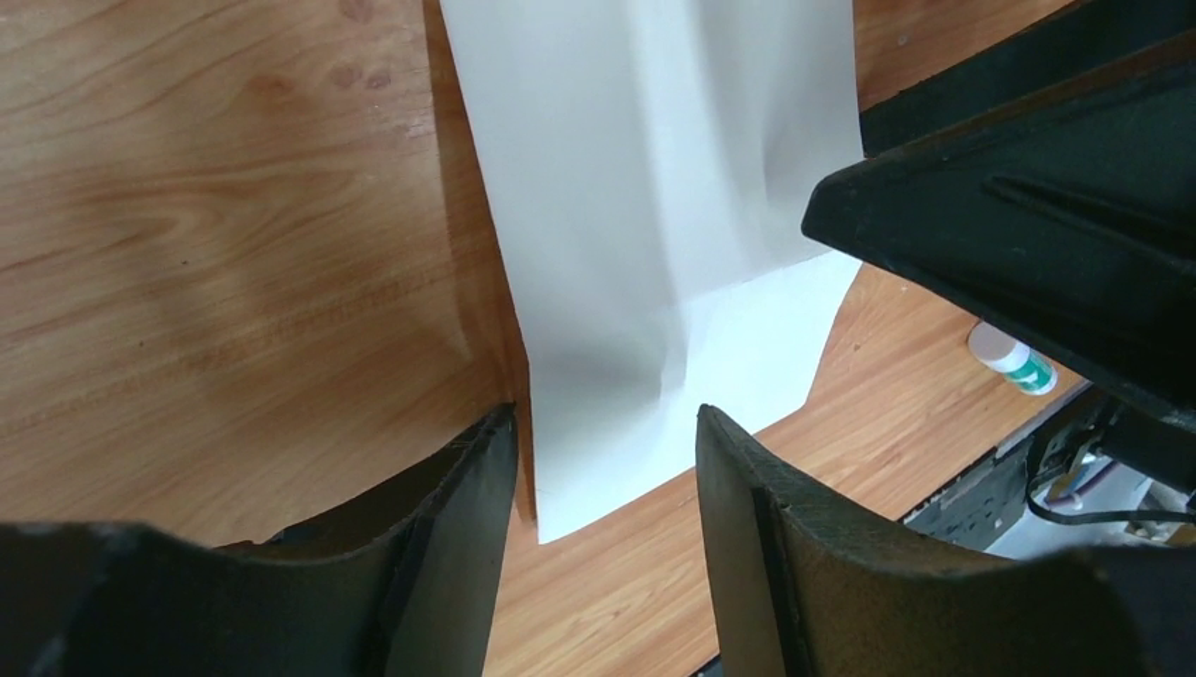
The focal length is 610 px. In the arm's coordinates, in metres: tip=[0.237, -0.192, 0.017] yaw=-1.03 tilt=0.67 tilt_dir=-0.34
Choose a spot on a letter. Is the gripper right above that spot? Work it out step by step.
Letter: at (663, 169)
Where the gripper would land: (584, 397)
Offset right in the image ≈ 0.024 m
Offset up in the image ≈ 0.055 m
Image right, in the arm's axes = (cos(yaw), sin(yaw)) = (cos(-1.03), sin(-1.03)) = (0.515, -0.857)
Image up, in the arm's axes = (-sin(yaw), cos(yaw)) = (0.857, 0.515)
Move = offset right × image right + offset up × image up = 0.024 × (0.515, -0.857) + 0.055 × (0.857, 0.515) = (0.059, 0.008) m
Target = tip + move = (0.237, -0.192) + (0.059, 0.008) = (0.296, -0.184) m
Length of the move = √(0.059² + 0.008²) = 0.060 m
Lined up (within 0.02 m)? 0.060 ≥ 0.02, so no
